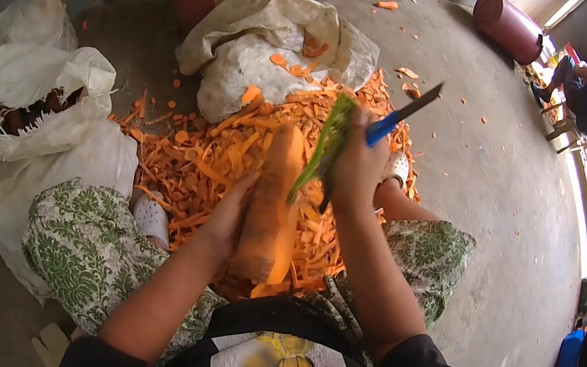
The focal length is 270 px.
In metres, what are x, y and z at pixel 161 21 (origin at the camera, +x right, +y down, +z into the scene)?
(-0.502, -0.625, 0.815)

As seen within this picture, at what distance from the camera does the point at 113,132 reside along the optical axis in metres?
0.524

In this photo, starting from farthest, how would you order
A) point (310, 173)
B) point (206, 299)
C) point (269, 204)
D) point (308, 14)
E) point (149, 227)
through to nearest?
1. point (308, 14)
2. point (149, 227)
3. point (206, 299)
4. point (269, 204)
5. point (310, 173)

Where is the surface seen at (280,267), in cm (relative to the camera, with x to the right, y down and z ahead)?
(-1.4, 9.3, 29.1)

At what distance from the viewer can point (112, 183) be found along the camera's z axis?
512 millimetres

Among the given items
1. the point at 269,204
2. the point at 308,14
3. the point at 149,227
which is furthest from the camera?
the point at 308,14

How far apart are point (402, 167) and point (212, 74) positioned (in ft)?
2.179

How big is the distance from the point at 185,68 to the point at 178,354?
0.766 metres

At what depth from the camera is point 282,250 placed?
29.3cm

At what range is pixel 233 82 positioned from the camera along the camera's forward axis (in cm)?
67.9

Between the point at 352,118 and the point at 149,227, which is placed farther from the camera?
the point at 149,227

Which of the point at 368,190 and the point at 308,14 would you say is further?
the point at 308,14

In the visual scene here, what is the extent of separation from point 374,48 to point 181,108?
652mm

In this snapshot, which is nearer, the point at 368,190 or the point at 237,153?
the point at 368,190

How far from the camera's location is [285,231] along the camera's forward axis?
0.982 ft

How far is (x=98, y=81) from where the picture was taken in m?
0.304

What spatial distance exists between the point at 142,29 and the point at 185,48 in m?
0.269

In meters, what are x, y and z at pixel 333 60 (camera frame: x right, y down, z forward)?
(0.143, -0.419, 0.857)

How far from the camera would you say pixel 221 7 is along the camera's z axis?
2.204ft

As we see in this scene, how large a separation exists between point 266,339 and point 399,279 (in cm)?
16.5

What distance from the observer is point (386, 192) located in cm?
72.8

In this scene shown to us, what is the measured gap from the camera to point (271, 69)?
2.459 ft

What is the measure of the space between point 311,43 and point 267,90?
32.4 centimetres
